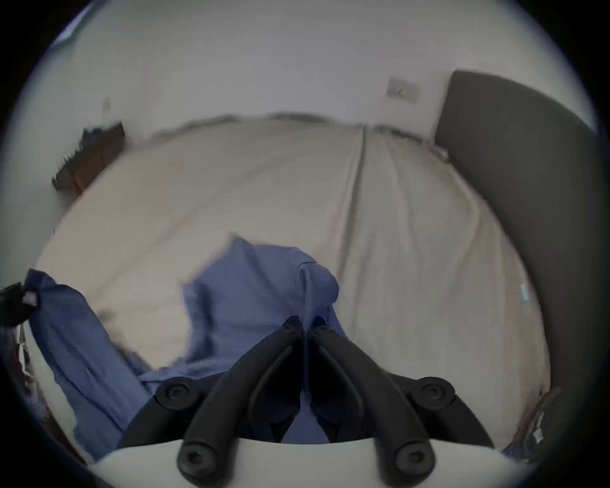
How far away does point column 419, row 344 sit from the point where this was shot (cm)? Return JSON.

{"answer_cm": 18.5}

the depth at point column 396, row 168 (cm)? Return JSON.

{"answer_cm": 48.3}

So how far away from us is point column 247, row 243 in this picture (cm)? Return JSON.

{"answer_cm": 27.9}

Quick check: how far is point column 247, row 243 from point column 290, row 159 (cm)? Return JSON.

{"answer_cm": 32.3}

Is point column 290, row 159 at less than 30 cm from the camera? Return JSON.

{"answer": false}

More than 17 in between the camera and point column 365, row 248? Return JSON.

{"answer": false}

